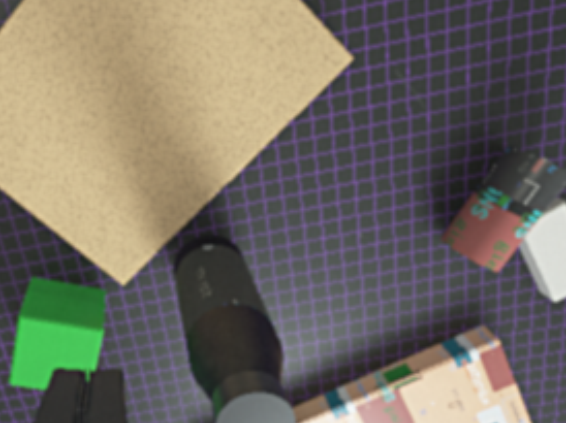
Give an estimate of the distance between the block @ 556,254 and the box @ 139,71. Measure in m. 0.260 m
Estimate the distance between the camera and the bottle @ 232,345. Measure in m. 0.232 m
What's the distance to the box @ 139,71 from the camera position, in m? 0.260 m
Which sits in front relative to the camera, the battery @ 505,207 or the cube @ 56,331? the cube
What is the distance between the camera and the block @ 556,254, in m? 0.369 m
